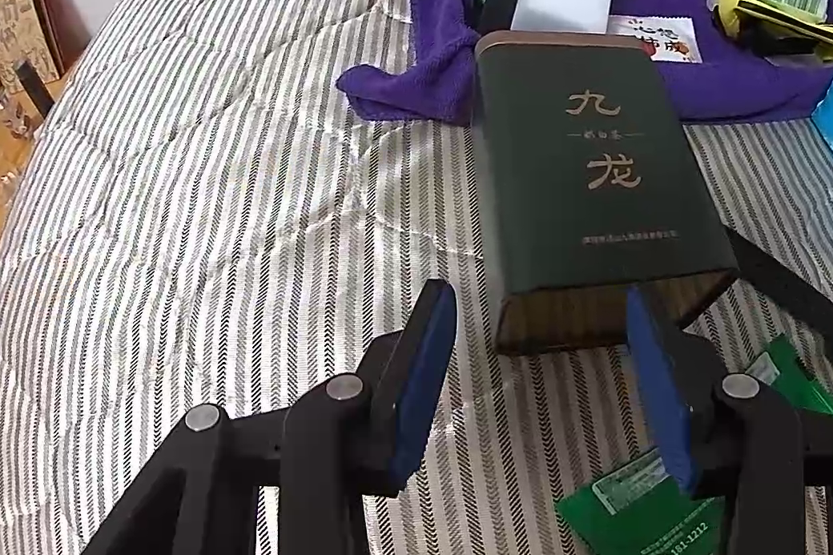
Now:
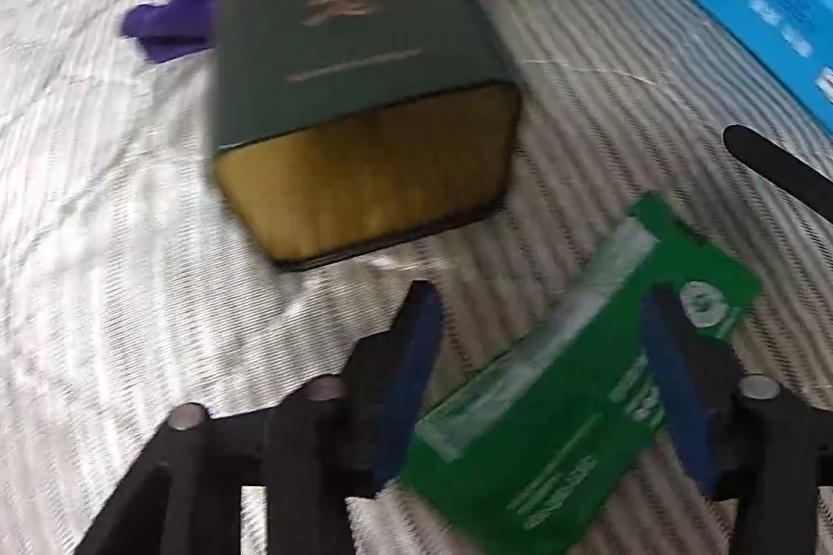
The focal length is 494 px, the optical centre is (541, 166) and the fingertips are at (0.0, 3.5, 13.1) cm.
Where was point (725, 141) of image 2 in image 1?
out of view
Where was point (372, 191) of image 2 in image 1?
[597, 316]
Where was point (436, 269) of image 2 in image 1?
[622, 372]
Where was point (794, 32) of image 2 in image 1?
out of view
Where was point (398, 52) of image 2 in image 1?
[660, 232]
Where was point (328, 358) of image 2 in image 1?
[531, 431]
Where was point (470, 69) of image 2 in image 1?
[714, 258]
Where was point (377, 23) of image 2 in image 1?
[640, 197]
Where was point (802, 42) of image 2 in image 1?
out of view
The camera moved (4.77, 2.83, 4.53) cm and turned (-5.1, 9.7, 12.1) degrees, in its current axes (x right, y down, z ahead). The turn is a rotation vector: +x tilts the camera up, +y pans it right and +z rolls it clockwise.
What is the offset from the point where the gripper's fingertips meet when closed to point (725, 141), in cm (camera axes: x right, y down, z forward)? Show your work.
In image 1: out of view, so can't triangulate
Depth by eye ≈ 16.8 cm
Right of the camera ≈ 6.6 cm
Down from the camera ≈ -0.9 cm
From the fingertips = (right, down, depth) − fingertips = (6.6, -0.9, 16.8) − (0.0, 3.5, 13.1) = (6.6, -4.4, 3.7) cm
Between the fingers? no
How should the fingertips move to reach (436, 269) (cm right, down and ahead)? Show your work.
In image 1: (622, 372)
Lens distortion: too large to triangulate
Depth by eye ≈ 14.7 cm
Right of the camera ≈ -3.2 cm
Down from the camera ≈ 3.2 cm
From the fingertips = (right, down, depth) − fingertips = (-3.2, 3.2, 14.7) − (0.0, 3.5, 13.1) = (-3.2, -0.3, 1.6) cm
Between the fingers? no
